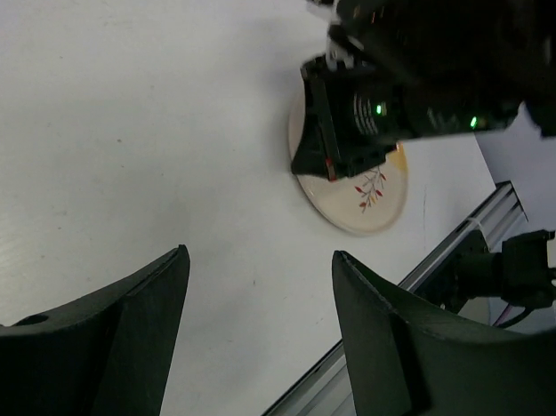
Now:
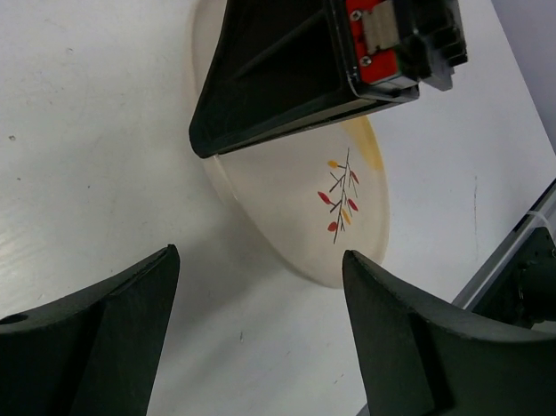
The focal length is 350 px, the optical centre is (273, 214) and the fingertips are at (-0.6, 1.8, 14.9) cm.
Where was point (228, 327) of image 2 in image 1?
[244, 275]
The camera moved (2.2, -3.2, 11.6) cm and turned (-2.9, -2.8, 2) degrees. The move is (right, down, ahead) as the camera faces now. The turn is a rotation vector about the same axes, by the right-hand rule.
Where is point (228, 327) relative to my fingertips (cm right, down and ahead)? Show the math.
Same point in image 1: (244, 275)
Lens distortion: small
With the camera's turn undone = (244, 275) rotated by (2.9, 2.8, -2) degrees = (263, 257)
Shift in y = 257 - 327 = -70 px
Pixels from centre = 257 - 214 = 43 px
Depth = (focal length * move down - pixels from centre * move ahead) / shift = (350 * (-3.2) - 43 * 11.6) / (-70) = (-1120 - 498.8) / (-70) = -1618.8 / (-70) = 23.1 cm
Right of the camera = (x - centre x) * depth / focal length = (228 - 273) * 23.1 / 350 = -3.0 cm
Down from the camera = (y - centre y) * depth / focal length = (327 - 214) * 23.1 / 350 = 7.5 cm
Offset = (right, down, depth) - fingertips = (-3.0, 7.5, 23.1) - (-0.6, 1.8, 14.9) = (-2.4, 5.7, 8.2) cm
Between the fingers? no
